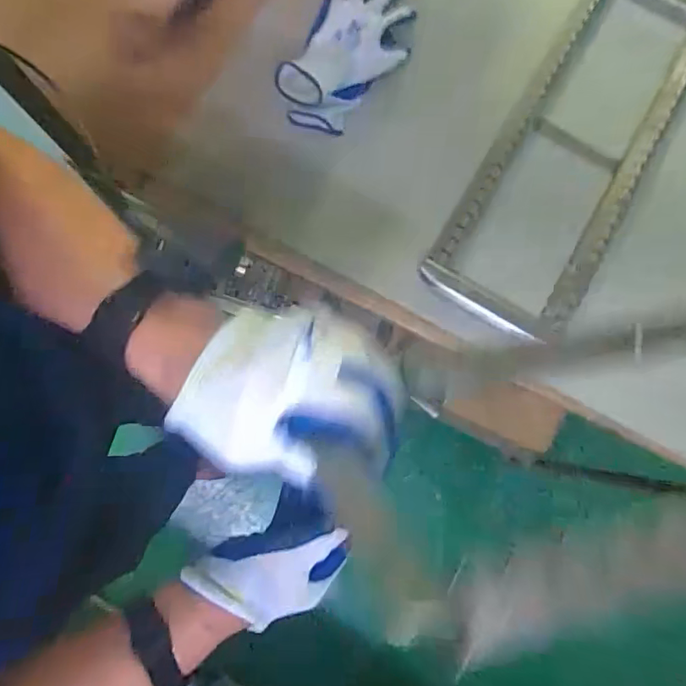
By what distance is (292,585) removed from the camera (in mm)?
439

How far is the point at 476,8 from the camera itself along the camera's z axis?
2.748ft

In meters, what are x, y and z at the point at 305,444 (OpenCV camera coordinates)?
(-0.018, 0.047, 0.247)

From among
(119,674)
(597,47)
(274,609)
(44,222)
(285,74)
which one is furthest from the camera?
(597,47)

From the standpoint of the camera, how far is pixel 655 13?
2.312 ft

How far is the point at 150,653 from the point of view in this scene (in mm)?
397

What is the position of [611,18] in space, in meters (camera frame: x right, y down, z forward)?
(0.373, -0.456, 0.725)

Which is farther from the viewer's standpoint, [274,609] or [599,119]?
[599,119]

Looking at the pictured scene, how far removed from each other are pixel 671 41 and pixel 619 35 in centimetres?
6.4

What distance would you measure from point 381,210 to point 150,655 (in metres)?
0.50

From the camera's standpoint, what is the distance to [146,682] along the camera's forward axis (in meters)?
0.39

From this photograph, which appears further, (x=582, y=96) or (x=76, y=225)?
(x=582, y=96)

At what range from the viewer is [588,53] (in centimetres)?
76.1

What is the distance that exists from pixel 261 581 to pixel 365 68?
1.871ft

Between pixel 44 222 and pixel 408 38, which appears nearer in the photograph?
pixel 44 222

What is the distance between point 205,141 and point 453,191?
0.30m

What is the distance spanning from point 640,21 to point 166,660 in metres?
0.92

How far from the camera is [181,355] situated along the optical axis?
0.31 m

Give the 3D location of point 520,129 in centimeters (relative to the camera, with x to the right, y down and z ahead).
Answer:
(21.1, -25.8, 62.5)

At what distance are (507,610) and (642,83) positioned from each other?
969 millimetres

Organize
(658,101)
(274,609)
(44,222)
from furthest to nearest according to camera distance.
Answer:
(658,101) > (274,609) > (44,222)

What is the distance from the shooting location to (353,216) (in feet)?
2.07

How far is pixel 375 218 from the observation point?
0.63 metres
